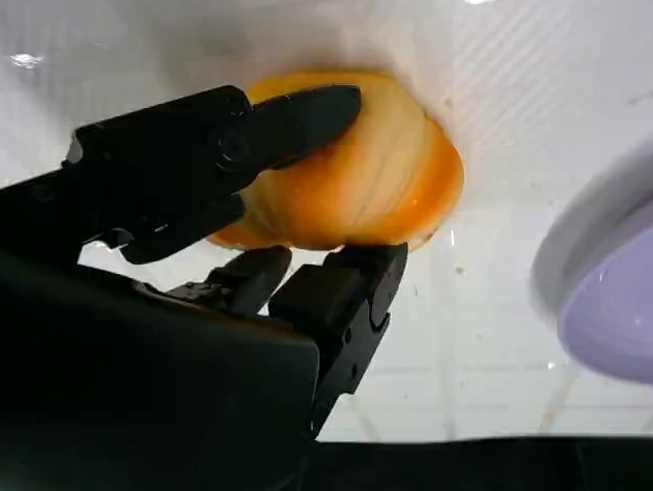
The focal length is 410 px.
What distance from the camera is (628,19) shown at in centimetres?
11.5

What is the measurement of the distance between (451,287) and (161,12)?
17.7 cm

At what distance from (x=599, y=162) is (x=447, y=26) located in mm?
79

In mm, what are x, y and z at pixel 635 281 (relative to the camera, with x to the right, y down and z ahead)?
(153, 18, 198)

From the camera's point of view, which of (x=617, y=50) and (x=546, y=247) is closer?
(x=617, y=50)

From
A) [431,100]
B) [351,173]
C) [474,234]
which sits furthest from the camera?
[474,234]

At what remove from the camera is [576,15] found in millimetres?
115

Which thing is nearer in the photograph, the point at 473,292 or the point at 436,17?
the point at 436,17

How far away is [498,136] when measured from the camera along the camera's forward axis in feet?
0.483

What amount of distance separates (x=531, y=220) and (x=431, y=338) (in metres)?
0.114

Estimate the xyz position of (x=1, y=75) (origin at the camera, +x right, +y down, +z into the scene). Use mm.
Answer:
(-121, -63, 150)

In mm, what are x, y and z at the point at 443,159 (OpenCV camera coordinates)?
(40, -29, 139)

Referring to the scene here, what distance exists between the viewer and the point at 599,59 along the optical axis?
12.3 centimetres

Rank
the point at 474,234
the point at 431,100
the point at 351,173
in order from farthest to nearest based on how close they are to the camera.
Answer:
the point at 474,234 > the point at 431,100 > the point at 351,173

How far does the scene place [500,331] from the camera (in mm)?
247

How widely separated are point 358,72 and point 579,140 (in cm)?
8.3

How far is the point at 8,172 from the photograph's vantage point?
186 mm

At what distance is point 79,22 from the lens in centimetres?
13.3

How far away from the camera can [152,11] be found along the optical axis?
0.127 meters

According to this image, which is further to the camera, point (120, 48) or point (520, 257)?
point (520, 257)

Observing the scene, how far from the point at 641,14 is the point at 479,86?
0.045m

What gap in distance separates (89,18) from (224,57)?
0.147ft

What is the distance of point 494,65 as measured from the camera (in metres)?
0.129
